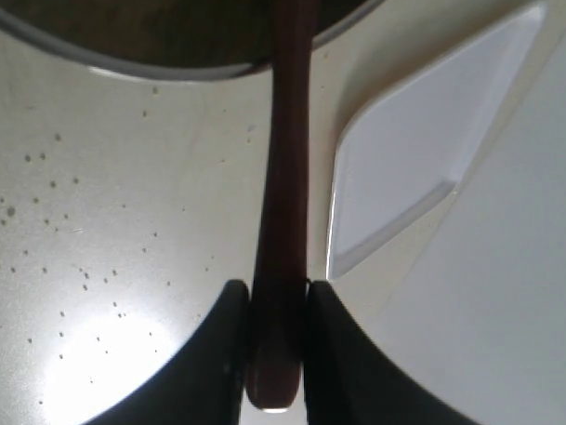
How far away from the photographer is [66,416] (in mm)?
333

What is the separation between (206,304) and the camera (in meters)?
0.350

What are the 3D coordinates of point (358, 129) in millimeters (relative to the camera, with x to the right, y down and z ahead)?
(49, -54, 298)

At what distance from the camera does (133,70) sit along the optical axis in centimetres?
8.5

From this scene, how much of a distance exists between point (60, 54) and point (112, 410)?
5.6cm

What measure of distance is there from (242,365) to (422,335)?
76.9cm

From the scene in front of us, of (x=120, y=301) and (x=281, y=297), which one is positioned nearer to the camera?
(x=281, y=297)

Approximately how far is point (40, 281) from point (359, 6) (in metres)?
0.185

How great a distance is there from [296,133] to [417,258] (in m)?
0.657

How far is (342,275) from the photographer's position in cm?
48.8

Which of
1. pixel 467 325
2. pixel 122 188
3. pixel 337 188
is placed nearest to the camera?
pixel 122 188

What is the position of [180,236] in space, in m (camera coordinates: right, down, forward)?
(-0.058, 0.014, 0.262)

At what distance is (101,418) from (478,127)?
1.460 ft

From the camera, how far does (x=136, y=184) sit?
0.208m

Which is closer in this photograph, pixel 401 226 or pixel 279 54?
pixel 279 54

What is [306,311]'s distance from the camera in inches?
4.20

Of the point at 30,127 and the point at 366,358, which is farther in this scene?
the point at 30,127

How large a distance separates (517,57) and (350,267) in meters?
0.250

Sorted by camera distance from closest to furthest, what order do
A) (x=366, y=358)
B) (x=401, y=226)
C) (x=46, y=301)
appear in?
(x=366, y=358) → (x=46, y=301) → (x=401, y=226)

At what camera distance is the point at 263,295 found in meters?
0.106

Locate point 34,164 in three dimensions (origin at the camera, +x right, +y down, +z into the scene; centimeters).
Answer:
(-9.0, -1.8, 16.7)

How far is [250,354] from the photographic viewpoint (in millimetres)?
106

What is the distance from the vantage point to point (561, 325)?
0.560 m
